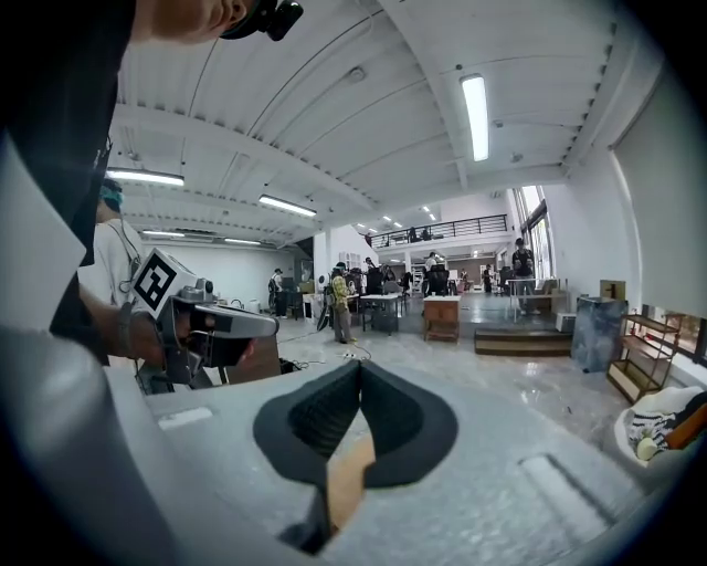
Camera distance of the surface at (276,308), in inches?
About 203.1 inches
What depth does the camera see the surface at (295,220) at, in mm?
About 4181 millimetres
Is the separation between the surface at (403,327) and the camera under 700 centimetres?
Yes
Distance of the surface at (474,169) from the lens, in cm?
About 211.1 centimetres
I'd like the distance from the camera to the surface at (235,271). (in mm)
About 4985 millimetres
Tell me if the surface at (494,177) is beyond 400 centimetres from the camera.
No
